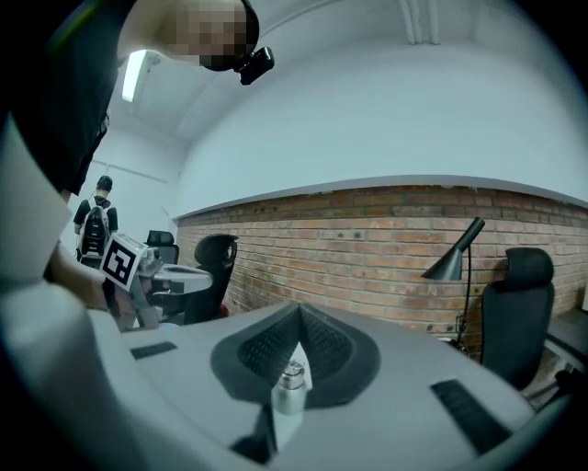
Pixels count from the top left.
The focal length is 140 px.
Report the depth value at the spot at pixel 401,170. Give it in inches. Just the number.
17.8
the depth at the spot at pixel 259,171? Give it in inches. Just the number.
34.5
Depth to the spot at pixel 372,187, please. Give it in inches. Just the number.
25.0
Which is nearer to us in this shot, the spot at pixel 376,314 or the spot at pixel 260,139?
spot at pixel 376,314
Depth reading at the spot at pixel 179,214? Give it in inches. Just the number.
72.9
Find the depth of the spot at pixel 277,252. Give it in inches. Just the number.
34.9
